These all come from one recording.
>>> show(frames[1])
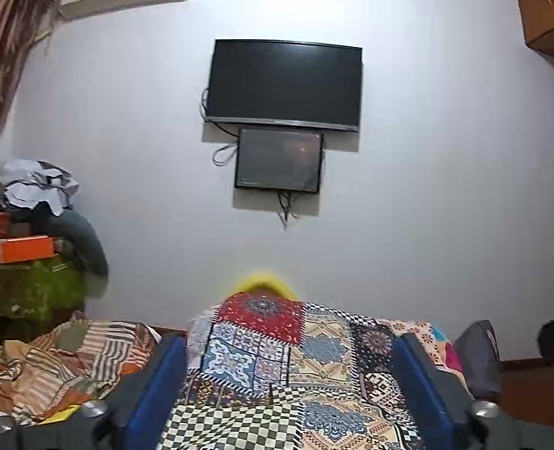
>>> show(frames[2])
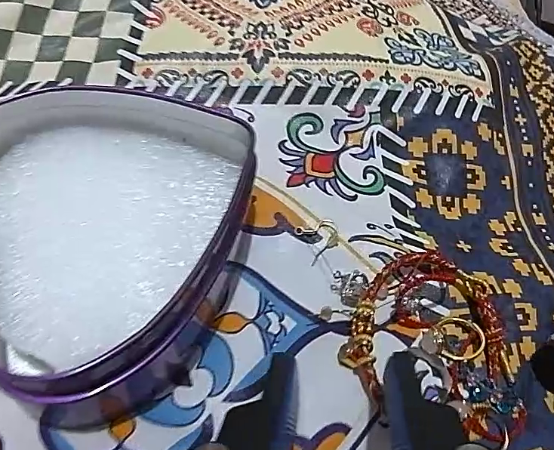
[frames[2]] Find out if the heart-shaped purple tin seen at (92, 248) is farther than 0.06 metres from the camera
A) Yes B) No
A
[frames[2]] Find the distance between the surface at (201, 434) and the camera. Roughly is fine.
0.1 metres
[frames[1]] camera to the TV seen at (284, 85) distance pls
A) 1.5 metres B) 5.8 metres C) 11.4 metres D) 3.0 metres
A
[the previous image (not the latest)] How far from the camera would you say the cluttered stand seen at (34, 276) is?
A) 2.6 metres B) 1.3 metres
B
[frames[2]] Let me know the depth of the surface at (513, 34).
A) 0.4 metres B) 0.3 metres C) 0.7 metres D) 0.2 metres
B
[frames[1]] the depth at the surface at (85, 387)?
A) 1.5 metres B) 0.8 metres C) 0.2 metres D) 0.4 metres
B
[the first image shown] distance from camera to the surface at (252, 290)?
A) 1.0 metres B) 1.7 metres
B
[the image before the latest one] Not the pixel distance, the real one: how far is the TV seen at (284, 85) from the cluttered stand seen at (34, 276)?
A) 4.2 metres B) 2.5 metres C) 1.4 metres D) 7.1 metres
C
